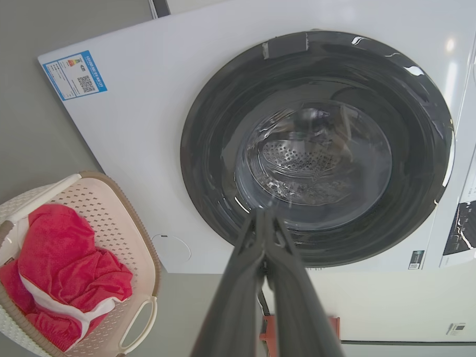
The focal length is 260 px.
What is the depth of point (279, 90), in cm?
42.2
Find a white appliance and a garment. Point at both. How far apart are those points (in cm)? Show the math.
White appliance: pixel (130, 76), depth ≈ 45.5 cm
Garment: pixel (67, 278), depth ≈ 44.1 cm
Gap in the image plane ≈ 37.5 cm
Depth gap = 45.5 - 44.1 = 1.4 cm
Straight-line distance = √(gap in the image plane² + depth gap²) = √(37.5² + 1.4²) = 37.5 cm
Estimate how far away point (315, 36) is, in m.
0.360
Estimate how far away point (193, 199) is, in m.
0.554
